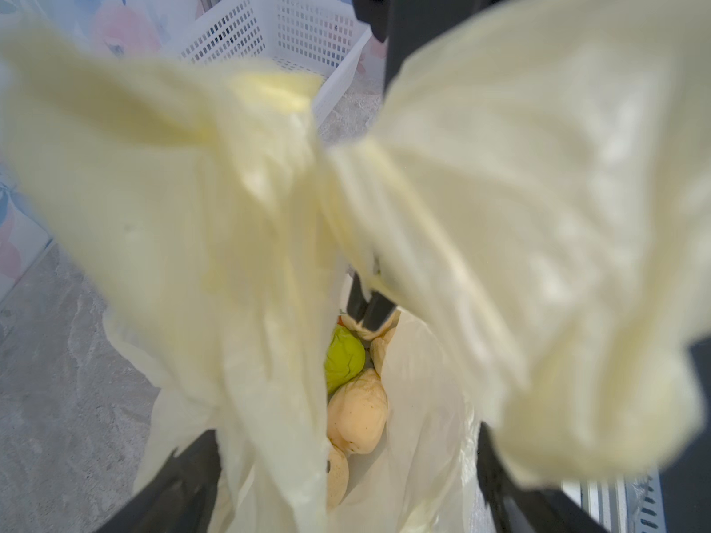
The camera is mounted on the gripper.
Sideways move to line up with the pears at (x=357, y=418), please.
right 0.006 m
Approach-axis distance from fingertips to the pears at (x=357, y=418), please.
0.135 m
